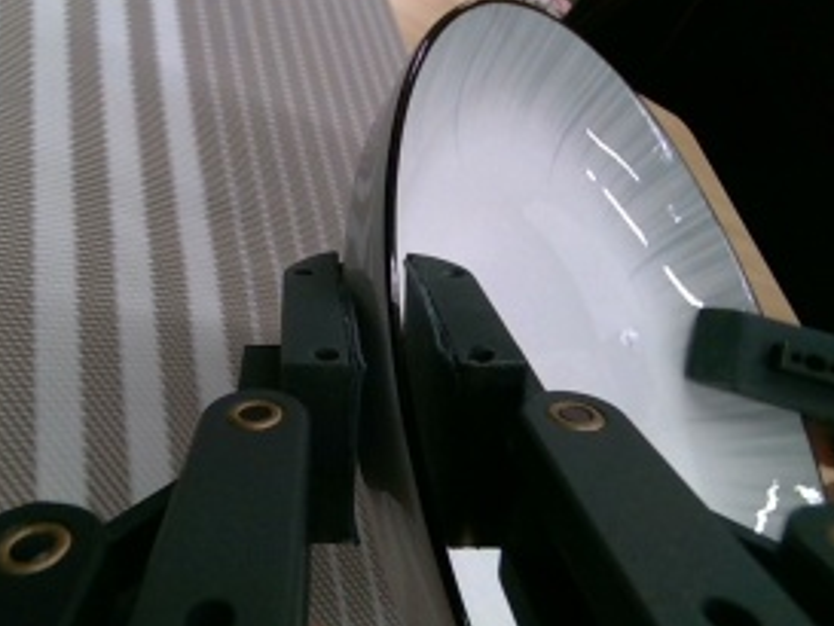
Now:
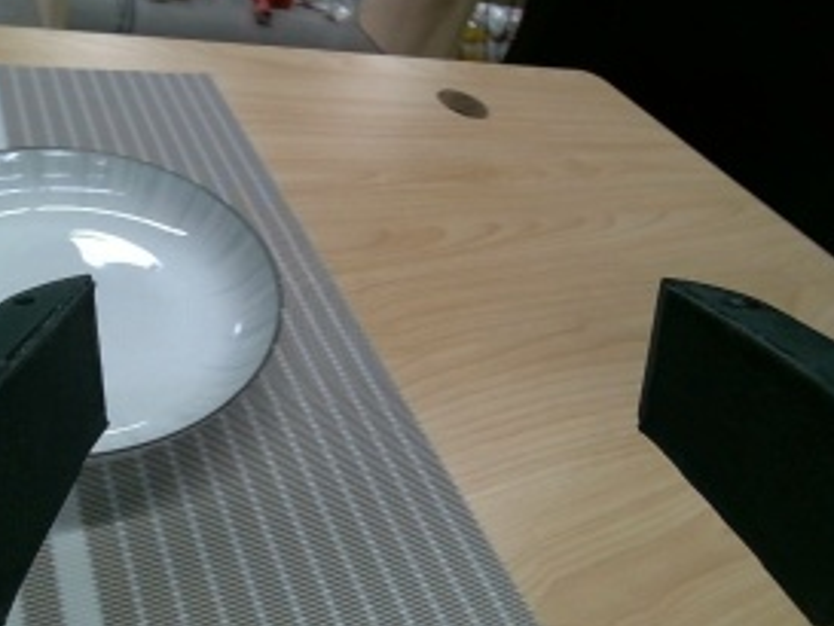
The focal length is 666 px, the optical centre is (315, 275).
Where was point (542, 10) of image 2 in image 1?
[596, 12]
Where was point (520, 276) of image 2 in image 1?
hidden
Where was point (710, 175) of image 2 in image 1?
[767, 279]
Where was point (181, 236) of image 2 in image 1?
hidden
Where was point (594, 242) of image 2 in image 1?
hidden
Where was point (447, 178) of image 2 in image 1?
hidden
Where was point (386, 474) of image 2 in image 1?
hidden
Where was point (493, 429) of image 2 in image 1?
hidden
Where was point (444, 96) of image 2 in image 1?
hidden
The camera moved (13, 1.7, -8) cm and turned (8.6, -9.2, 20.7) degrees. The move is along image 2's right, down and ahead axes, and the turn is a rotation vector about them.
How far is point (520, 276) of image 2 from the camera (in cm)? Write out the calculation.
Match in image 1: hidden, so can't triangulate
Depth ~ 42.1 cm
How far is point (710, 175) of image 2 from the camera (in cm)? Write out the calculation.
Match in image 1: (767, 279)
Lens distortion: small
Corrected for the turn = (767, 279) rotated by (-8.6, 9.2, -20.7) degrees = (924, 182)
Parallax in x = 924 - 710 = 214 px
Pixels from centre = 924 - 315 = 609 px
Depth = (focal length * move right - pixels from centre * move ahead) / parallax = (666 * 13 - 609 * (-8)) / 214 = (8658 - (-4872)) / 214 = 13530 / 214 = 63.2 cm
